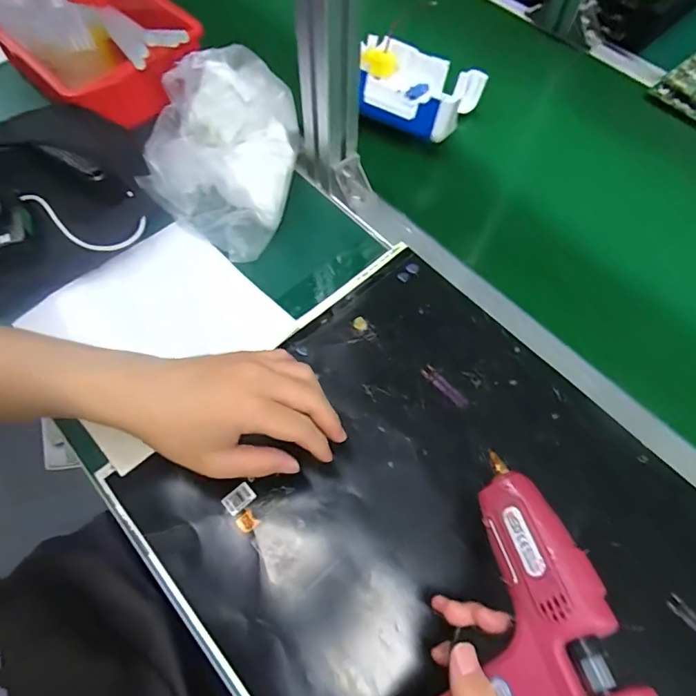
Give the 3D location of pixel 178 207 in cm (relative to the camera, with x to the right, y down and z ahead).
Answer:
(-17.9, -14.8, 49.5)

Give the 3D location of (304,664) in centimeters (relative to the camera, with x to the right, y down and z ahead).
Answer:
(-3.1, 22.6, 33.6)

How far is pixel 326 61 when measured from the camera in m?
0.385

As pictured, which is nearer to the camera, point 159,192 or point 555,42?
point 159,192

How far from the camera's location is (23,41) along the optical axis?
58.7cm

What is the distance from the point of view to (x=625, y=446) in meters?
0.394

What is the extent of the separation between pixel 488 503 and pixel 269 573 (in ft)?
0.570

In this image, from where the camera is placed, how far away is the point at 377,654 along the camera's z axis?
13.37 inches

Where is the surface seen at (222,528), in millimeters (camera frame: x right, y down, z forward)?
(-99, 143, 371)

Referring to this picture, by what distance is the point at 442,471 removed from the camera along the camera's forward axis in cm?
38.7

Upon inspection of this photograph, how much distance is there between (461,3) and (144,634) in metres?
0.967

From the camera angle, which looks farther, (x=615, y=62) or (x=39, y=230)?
(x=615, y=62)

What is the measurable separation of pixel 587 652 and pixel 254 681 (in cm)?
22.3

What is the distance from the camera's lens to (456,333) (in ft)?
1.461

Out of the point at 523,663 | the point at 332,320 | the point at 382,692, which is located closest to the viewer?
the point at 523,663

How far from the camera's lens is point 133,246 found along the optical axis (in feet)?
1.576

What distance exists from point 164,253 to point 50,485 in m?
0.524

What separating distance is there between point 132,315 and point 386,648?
1.261 ft

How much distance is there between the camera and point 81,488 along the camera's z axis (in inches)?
30.79

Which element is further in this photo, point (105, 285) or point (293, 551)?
point (105, 285)

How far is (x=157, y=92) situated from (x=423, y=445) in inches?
18.60

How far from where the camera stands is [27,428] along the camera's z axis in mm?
758

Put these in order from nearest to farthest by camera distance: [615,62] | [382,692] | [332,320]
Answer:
[382,692]
[332,320]
[615,62]
